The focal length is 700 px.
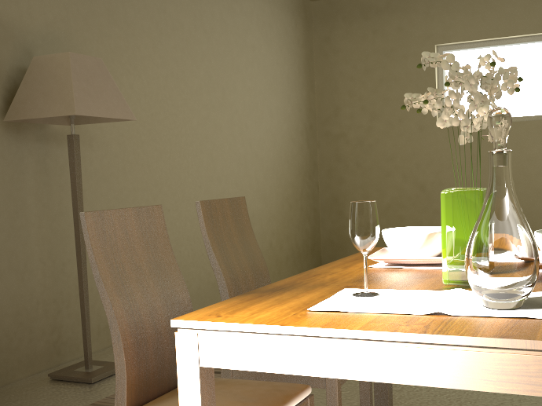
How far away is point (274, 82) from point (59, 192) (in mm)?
3161

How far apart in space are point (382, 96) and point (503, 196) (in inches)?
245

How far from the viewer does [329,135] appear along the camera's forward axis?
7807 millimetres

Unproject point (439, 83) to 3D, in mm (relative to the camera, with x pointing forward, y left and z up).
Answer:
(7319, -1779, 1260)

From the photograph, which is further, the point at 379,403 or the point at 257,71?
the point at 257,71

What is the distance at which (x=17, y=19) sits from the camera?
405 centimetres

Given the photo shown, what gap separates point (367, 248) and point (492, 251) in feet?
1.14

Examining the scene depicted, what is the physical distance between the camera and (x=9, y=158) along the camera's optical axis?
3962mm

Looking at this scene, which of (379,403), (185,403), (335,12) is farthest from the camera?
(335,12)

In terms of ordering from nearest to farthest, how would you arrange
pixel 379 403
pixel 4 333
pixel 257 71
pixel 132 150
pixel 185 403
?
pixel 185 403
pixel 379 403
pixel 4 333
pixel 132 150
pixel 257 71

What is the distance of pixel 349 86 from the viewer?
7.68 metres

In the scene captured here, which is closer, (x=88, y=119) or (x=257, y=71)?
(x=88, y=119)

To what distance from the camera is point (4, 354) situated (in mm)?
3882

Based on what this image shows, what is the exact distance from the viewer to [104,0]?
471 centimetres

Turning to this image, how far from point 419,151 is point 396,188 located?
473 mm

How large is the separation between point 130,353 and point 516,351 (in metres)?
1.09

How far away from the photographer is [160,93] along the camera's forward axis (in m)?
5.24

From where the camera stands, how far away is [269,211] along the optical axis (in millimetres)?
6772

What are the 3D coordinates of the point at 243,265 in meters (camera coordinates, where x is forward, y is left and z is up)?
(2.56, 0.10, -0.23)

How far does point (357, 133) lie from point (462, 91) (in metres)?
5.93

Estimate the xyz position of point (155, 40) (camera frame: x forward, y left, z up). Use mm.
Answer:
(5196, 840, 1183)

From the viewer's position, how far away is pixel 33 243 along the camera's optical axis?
409 cm
